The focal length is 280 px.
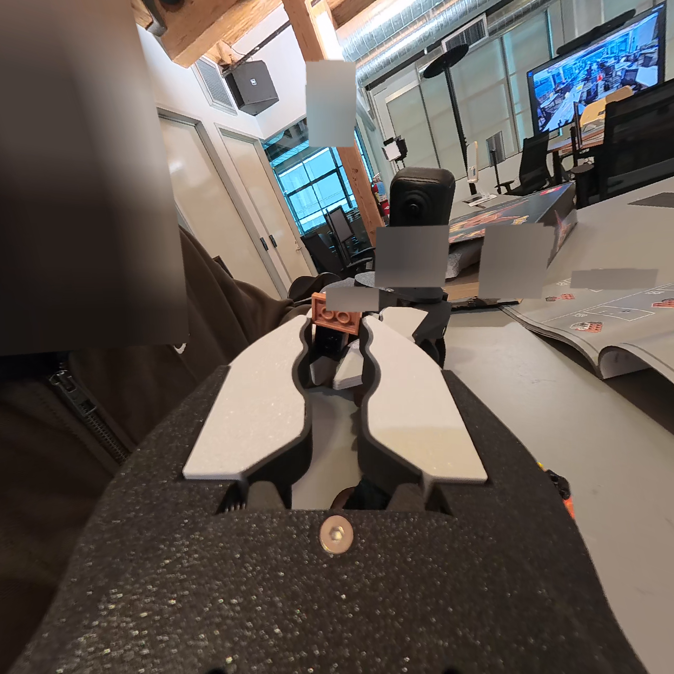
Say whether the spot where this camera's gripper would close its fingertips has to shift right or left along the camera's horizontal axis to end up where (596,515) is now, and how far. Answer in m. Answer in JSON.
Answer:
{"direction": "right", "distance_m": 0.133}

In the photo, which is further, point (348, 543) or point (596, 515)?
point (596, 515)

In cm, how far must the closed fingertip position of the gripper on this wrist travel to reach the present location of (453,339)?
25.3

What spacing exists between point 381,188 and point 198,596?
314.0 cm

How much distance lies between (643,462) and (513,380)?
0.099 m

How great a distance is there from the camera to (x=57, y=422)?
0.598ft

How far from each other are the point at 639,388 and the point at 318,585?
0.260m

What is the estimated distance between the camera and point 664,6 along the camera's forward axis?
3.678 meters

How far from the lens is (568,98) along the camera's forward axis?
429.8cm

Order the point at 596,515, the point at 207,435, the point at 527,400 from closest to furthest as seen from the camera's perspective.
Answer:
the point at 207,435 < the point at 596,515 < the point at 527,400

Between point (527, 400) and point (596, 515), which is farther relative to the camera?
point (527, 400)

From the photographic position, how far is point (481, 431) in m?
0.074

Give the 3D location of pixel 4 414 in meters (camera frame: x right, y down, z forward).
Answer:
(-0.193, 0.045, 0.164)

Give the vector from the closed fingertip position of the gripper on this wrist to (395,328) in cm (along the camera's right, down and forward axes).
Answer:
(3.6, 0.3, 2.6)

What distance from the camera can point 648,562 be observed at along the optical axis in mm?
123

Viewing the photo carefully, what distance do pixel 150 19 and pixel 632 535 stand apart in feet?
12.967

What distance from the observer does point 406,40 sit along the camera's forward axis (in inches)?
152.74

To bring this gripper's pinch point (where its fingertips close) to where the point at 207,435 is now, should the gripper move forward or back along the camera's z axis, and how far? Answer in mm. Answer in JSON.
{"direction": "back", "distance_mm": 73}

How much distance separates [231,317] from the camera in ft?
1.186

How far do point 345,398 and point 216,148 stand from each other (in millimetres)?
3455

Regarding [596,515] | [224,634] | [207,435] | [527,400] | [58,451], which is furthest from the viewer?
[527,400]

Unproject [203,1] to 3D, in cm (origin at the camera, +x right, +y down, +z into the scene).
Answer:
(-113.4, -284.6, 240.1)

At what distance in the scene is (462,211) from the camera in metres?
1.928

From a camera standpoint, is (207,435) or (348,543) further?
(207,435)

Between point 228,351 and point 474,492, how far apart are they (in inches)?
13.37

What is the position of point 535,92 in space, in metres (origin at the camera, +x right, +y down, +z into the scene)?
(3.065, -3.775, 4.366)

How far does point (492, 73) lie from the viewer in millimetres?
4792
